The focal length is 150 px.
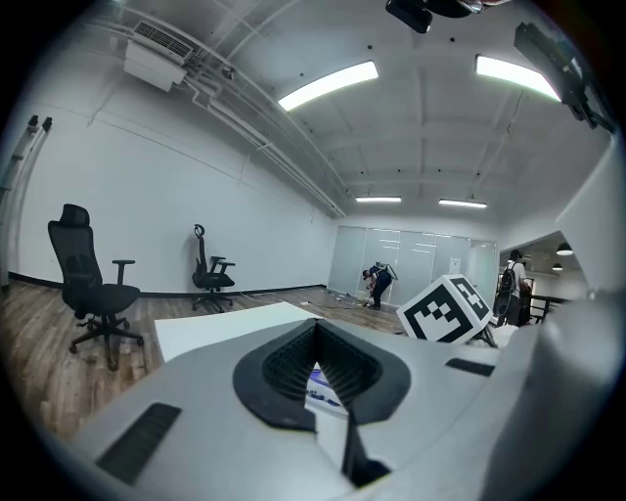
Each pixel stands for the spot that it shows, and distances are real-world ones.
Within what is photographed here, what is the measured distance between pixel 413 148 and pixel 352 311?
3.70m

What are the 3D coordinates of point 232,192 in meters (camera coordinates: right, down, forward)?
(-1.368, -0.958, 2.213)

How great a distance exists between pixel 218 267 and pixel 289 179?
2.42 metres

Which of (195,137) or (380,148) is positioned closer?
(195,137)

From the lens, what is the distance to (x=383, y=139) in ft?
7.52

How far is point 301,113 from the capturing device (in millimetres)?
2228

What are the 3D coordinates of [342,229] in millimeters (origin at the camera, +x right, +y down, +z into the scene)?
(1007, -681, 5013)

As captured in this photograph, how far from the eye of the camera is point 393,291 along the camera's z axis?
12.500 feet

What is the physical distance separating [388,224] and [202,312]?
485.8 centimetres

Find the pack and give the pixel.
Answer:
(327, 390)

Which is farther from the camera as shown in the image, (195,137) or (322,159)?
(322,159)

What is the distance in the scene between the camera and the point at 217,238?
6.941 feet

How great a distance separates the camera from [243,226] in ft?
8.11

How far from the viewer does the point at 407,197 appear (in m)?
4.04

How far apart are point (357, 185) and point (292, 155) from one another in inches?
89.40

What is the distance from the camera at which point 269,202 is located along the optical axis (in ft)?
9.45

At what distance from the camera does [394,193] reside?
13.536 feet

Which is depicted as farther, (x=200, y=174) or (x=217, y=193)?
(x=217, y=193)
